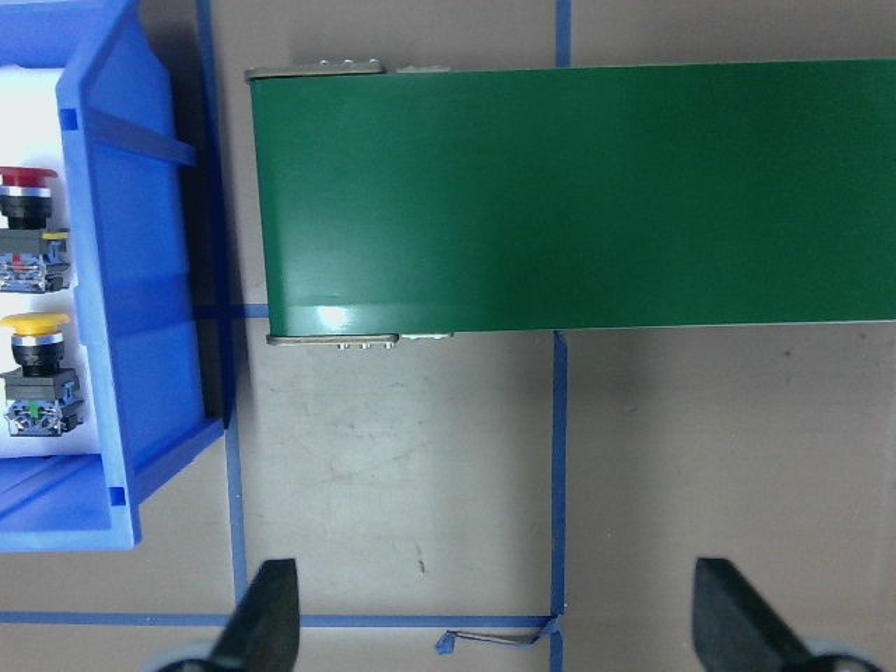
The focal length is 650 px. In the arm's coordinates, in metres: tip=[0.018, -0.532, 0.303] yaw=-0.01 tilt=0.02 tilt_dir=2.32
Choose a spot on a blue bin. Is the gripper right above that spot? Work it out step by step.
Blue bin: at (63, 503)
Going straight down, the gripper lands at: (479, 376)
Error right in the image ~ -0.242 m
Error up in the image ~ -0.053 m
Image right, in the arm's axes = (cos(yaw), sin(yaw)) = (cos(-0.01), sin(-0.01)) = (1.000, -0.010)
Image up, in the arm's axes = (-sin(yaw), cos(yaw)) = (0.010, 1.000)
Move = error right * image right + error up * image up = -0.242 * (1.000, -0.010) + (-0.053) * (0.010, 1.000) = (-0.243, -0.051) m
Goal = tip + move = (0.018, -0.532) + (-0.243, -0.051) = (-0.225, -0.583) m
Length of the move = sqrt((-0.243)**2 + (-0.051)**2) = 0.248 m
Lined up (within 0.02 m)? 0.248 >= 0.02, so no
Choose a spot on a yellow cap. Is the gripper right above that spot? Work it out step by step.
Yellow cap: at (30, 322)
Going straight down, the gripper lands at: (479, 376)
Error right in the image ~ -0.284 m
Error up in the image ~ 0.048 m
Image right, in the arm's axes = (cos(yaw), sin(yaw)) = (cos(-0.01), sin(-0.01)) = (1.000, -0.010)
Image up, in the arm's axes = (-sin(yaw), cos(yaw)) = (0.010, 1.000)
Move = error right * image right + error up * image up = -0.284 * (1.000, -0.010) + 0.048 * (0.010, 1.000) = (-0.284, 0.051) m
Goal = tip + move = (0.018, -0.532) + (-0.284, 0.051) = (-0.266, -0.481) m
Length of the move = sqrt((-0.284)**2 + 0.051**2) = 0.289 m
Lined up (within 0.02 m)? 0.289 >= 0.02, so no
